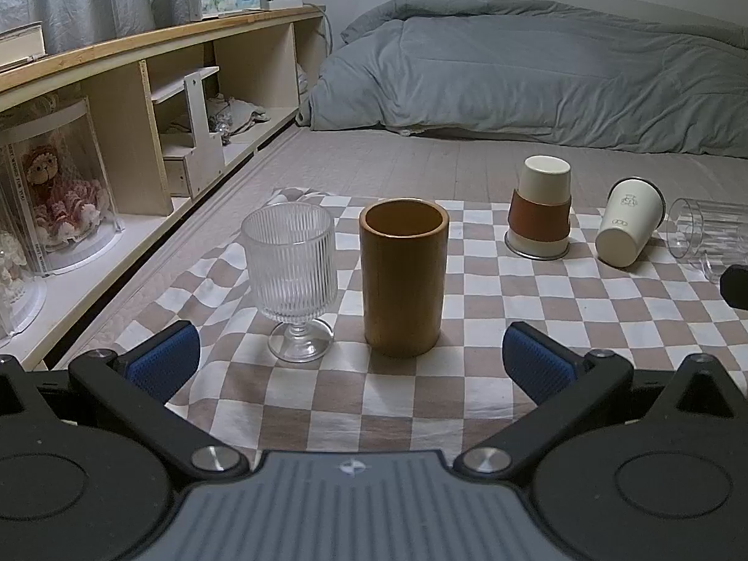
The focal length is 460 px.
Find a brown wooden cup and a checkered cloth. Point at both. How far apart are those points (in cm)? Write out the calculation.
Brown wooden cup: pixel (418, 281), depth ≈ 35.0 cm
Checkered cloth: pixel (449, 398), depth ≈ 34.1 cm
Difference in the image plane ≈ 9.8 cm
Depth difference = 35.0 - 34.1 = 0.9 cm
Total distance = √(difference in the image plane² + depth difference²) = √(9.8² + 0.9²) = 9.8 cm
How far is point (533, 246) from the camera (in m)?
0.507
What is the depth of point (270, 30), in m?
1.197
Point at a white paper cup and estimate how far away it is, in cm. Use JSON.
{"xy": [637, 205], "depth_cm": 47.5}
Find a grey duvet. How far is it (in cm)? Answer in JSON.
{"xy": [548, 72], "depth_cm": 110.5}
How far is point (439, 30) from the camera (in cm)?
122.1
